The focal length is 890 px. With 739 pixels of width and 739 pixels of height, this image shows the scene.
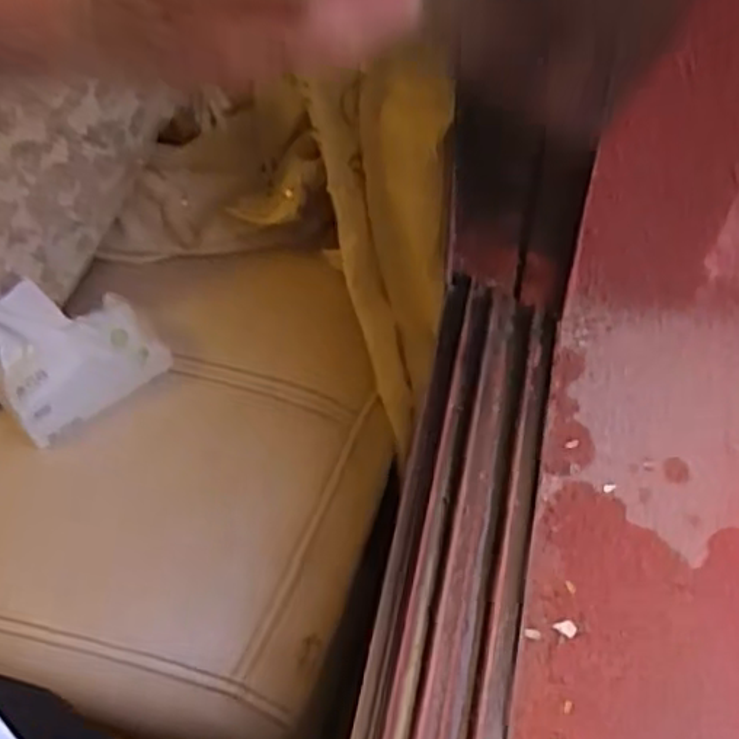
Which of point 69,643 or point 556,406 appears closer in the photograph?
point 556,406

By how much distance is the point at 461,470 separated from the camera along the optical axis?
21.18 inches

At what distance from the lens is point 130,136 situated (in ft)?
2.885

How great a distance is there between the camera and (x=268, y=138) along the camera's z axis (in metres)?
1.107

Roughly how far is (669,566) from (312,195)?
62.0 cm

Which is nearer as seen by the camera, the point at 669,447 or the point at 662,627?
the point at 662,627

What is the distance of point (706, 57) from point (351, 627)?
561 mm

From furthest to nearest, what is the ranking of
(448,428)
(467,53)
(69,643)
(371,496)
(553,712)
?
(371,496), (69,643), (448,428), (553,712), (467,53)

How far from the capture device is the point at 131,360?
0.891 meters

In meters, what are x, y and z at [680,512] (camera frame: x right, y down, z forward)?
(0.191, 0.089, 0.533)

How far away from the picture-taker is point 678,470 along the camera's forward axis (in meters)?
0.554

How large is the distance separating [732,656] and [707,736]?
5.0cm

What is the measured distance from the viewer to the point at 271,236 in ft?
3.330

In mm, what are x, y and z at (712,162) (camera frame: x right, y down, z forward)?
(200, -118, 530)

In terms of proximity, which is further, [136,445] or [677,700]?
[136,445]

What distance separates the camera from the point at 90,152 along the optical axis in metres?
0.880

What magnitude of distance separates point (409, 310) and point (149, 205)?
12.35 inches

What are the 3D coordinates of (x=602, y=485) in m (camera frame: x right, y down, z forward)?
(0.146, 0.073, 0.546)

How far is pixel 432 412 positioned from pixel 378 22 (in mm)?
362

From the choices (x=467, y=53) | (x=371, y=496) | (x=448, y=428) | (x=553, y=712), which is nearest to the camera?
(x=467, y=53)

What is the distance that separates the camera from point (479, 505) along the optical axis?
0.526 meters

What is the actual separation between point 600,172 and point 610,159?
0.57 inches

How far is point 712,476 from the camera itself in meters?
0.550
